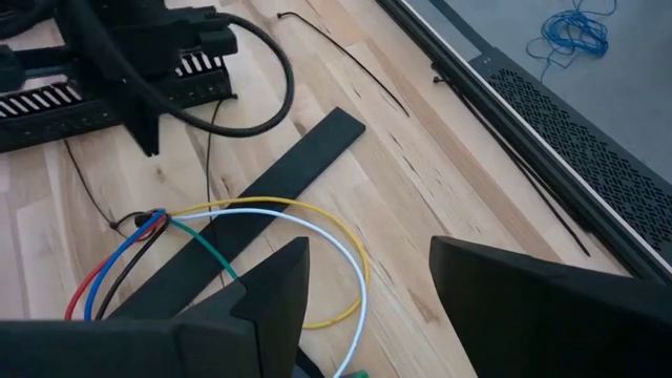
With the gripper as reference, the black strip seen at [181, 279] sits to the left.
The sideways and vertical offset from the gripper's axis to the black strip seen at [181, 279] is 18.1 centimetres left and 16.3 centimetres down.
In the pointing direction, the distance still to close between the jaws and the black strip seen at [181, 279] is 21.4 centimetres.
